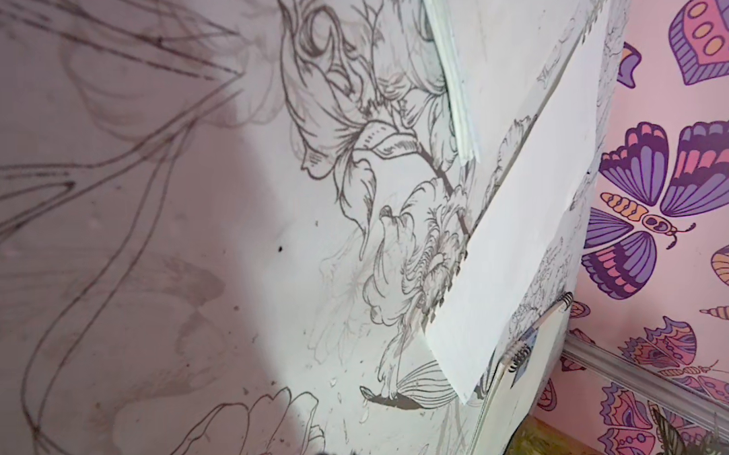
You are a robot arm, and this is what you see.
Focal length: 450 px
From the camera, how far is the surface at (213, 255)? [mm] From the lens, the surface at (213, 255) is about 109 millimeters away.
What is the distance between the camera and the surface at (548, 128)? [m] From the viewpoint of this photo, the surface at (548, 128) is 0.301 meters away.
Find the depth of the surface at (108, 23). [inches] Looking through the camera, the surface at (108, 23) is about 2.9 inches away.
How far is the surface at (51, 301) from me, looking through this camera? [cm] The surface at (51, 301) is at a depth of 8.1 centimeters.
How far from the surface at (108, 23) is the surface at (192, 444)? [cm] The vector from the surface at (192, 444) to the surface at (108, 23) has a length of 10.2 centimeters.
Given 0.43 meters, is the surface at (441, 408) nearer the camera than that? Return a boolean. True
